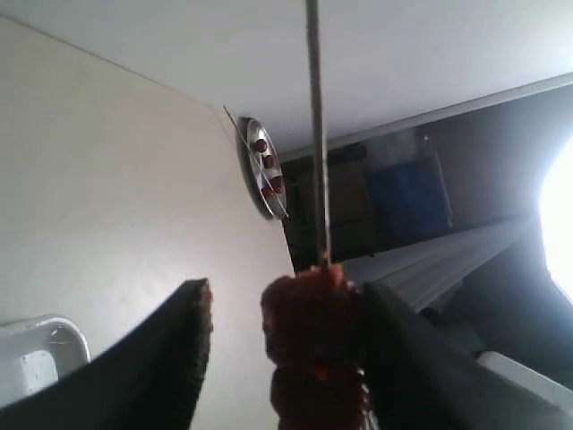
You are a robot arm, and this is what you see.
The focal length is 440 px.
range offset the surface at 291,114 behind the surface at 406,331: 82.2 cm
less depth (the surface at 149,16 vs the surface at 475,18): the surface at 149,16
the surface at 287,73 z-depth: 63.9 cm
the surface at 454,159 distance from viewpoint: 327.6 cm
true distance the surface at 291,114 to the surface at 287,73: 27.2 cm
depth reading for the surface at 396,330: 9.1 cm
